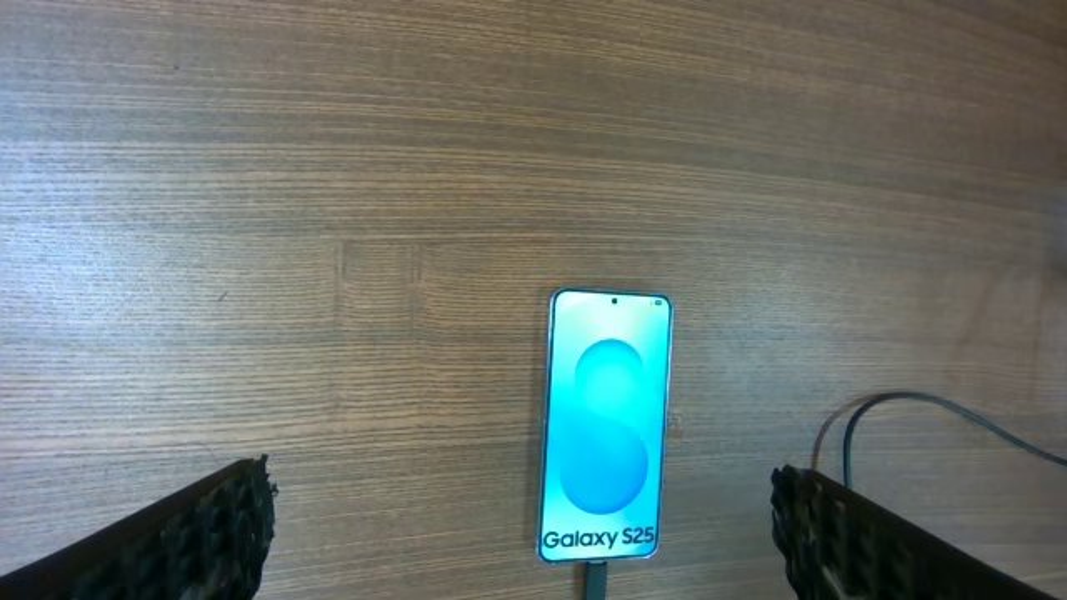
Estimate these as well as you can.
How long is the phone at its longest point? 14.4 cm
